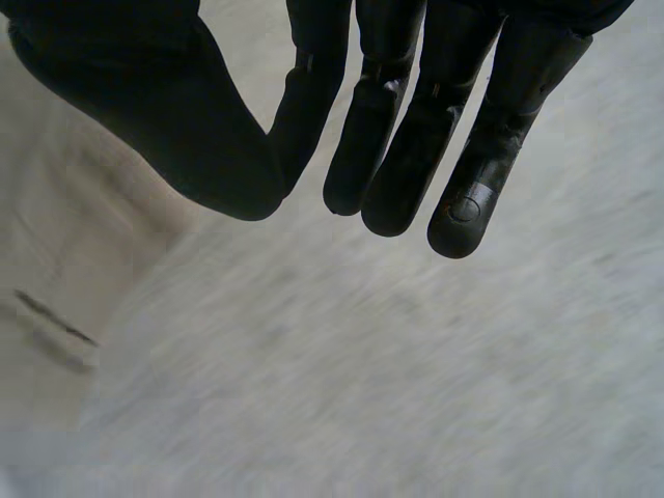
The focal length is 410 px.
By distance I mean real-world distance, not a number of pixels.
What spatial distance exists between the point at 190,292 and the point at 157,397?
152mm

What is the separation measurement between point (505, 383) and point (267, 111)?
0.560 m

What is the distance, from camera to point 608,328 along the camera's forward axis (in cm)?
60.6

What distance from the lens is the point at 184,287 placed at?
0.598 meters

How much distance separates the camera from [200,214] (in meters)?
0.623

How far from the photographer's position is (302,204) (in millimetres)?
634

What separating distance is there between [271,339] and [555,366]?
0.416m

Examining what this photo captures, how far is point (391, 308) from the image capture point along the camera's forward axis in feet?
1.980

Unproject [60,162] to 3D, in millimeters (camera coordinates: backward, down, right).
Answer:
(-632, -130, -418)

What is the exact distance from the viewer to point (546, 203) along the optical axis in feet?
2.123

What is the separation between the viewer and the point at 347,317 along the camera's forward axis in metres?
0.598

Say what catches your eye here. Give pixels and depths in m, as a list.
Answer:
- shorts (52, 260): 0.598 m
- grey wall (415, 363): 0.587 m

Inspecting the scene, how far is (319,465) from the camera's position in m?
0.553

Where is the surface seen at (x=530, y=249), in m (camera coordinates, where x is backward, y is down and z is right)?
(-0.630, 0.006, 0.313)

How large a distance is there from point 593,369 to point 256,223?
0.544 meters
